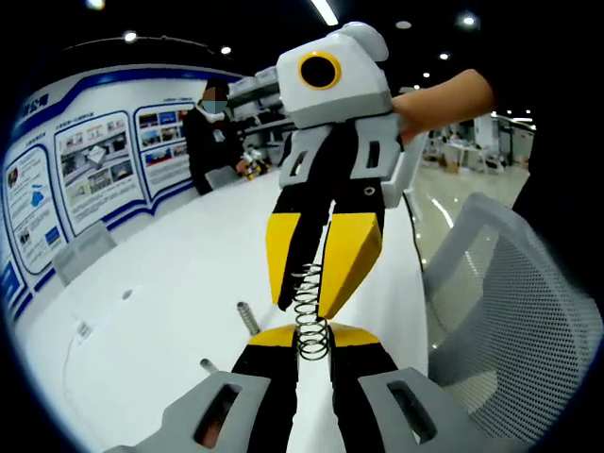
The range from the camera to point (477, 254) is 0.201m.
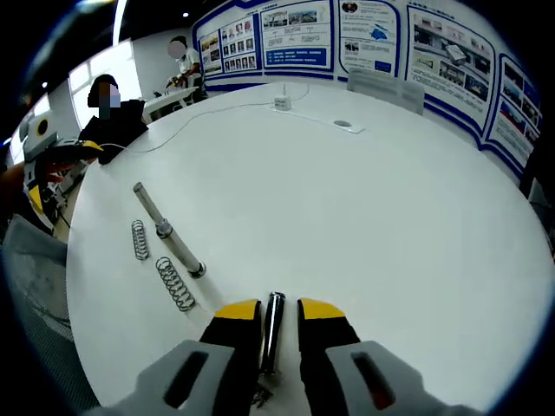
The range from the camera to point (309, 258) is 0.145m.
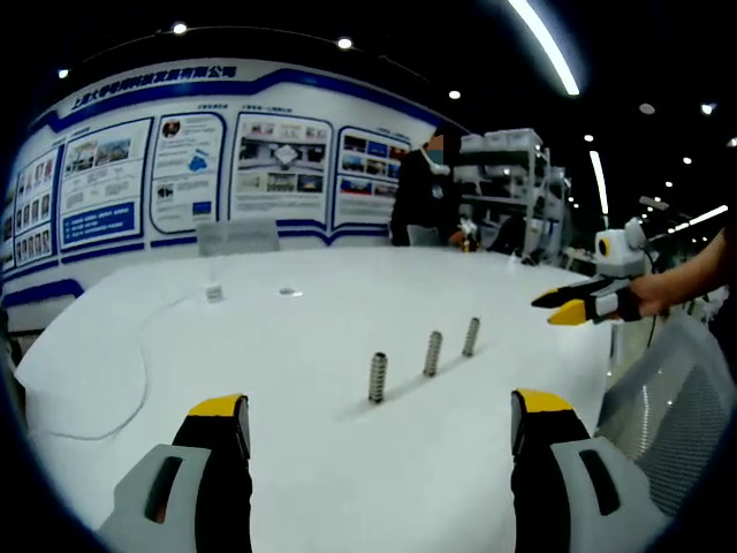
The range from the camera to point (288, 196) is 2.038m.
